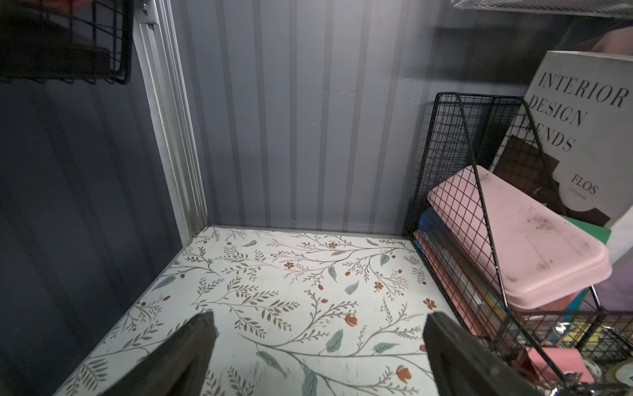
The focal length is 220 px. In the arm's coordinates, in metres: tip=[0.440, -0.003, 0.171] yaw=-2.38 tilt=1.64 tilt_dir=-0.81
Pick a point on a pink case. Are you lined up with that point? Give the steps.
Pink case: at (552, 259)
Spot straight below the gripper: below the image
Error right in the image ~ 0.225 m
Error up in the image ~ 0.105 m
Image right, in the arm's axes = (cos(yaw), sin(yaw)) = (cos(-2.38), sin(-2.38)) = (-0.724, -0.690)
Image up, in the arm's axes = (-sin(yaw), cos(yaw)) = (0.690, -0.724)
Move = error right * image right + error up * image up = 0.225 * (-0.724, -0.690) + 0.105 * (0.690, -0.724) = (-0.090, -0.231) m
New position = tip + move = (0.440, -0.003) + (-0.090, -0.231) = (0.350, -0.234) m
Distance to move = sqrt((-0.090)**2 + (-0.231)**2) = 0.248 m
Lined up (within 0.02 m)? 0.248 >= 0.02, so no
